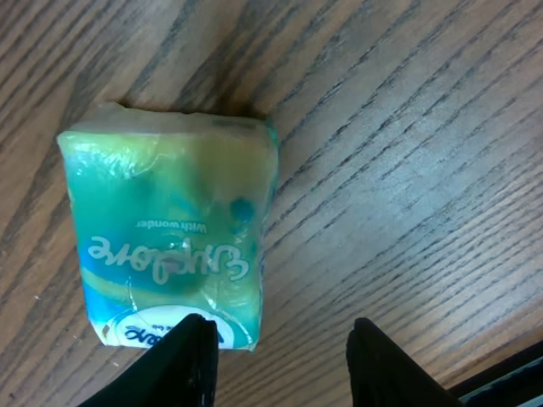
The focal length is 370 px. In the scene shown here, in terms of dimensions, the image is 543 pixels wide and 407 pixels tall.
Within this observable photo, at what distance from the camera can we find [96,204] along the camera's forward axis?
93mm

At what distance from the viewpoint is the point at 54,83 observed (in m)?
0.104

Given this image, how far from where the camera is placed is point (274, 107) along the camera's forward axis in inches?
4.28

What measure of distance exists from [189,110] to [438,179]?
0.272ft

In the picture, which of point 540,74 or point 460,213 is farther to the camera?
point 460,213

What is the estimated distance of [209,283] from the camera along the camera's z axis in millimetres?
104

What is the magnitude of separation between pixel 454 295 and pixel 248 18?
5.01 inches

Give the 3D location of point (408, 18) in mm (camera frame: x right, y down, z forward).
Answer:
(37, -50, 98)

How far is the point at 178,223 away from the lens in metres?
0.095

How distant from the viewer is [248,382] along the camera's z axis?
0.168 meters

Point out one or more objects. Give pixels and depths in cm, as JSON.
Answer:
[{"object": "worktop", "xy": [459, 170], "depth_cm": 12.0}, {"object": "packet", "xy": [171, 239], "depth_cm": 9.7}]

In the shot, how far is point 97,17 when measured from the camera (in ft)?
0.316

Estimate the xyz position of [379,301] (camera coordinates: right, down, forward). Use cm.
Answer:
(4.3, 3.9, 14.7)

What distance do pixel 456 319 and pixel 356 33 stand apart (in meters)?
0.122

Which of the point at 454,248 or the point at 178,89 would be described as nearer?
the point at 178,89

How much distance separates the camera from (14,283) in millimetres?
137

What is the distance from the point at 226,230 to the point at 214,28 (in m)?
0.054

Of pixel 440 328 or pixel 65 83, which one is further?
pixel 440 328
